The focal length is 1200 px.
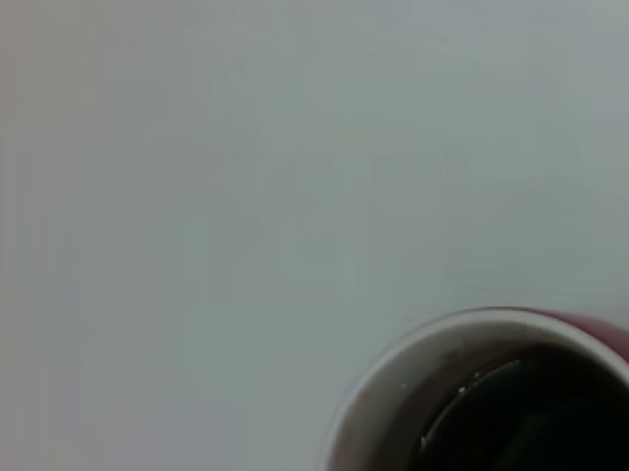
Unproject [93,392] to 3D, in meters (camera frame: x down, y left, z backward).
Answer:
(0.051, 0.071, -0.388)

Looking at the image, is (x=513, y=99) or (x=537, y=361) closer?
(x=537, y=361)

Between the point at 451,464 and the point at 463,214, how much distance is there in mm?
78

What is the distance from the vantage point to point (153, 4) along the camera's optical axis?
1.361 feet

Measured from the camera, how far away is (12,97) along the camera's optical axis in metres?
0.435

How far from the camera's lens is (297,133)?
0.375 meters

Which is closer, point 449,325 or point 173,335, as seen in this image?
point 449,325

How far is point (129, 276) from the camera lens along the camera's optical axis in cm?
39.2

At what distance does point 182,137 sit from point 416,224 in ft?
0.299

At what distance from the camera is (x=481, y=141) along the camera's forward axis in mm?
346

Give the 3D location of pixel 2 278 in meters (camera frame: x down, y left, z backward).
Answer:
(0.015, 0.107, -0.417)

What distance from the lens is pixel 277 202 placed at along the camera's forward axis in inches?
14.65

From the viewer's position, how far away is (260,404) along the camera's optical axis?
358 mm

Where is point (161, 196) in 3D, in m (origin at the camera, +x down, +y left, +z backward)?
(-0.013, 0.050, -0.394)

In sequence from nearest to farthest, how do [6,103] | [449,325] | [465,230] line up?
[449,325] < [465,230] < [6,103]

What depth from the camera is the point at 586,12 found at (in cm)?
34.0

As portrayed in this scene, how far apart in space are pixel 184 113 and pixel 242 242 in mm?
52

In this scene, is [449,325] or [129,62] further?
[129,62]

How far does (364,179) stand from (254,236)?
0.040 meters

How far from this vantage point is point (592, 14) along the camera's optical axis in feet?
1.114

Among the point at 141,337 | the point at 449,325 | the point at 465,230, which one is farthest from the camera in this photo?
the point at 141,337

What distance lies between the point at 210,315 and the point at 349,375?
5.2 cm
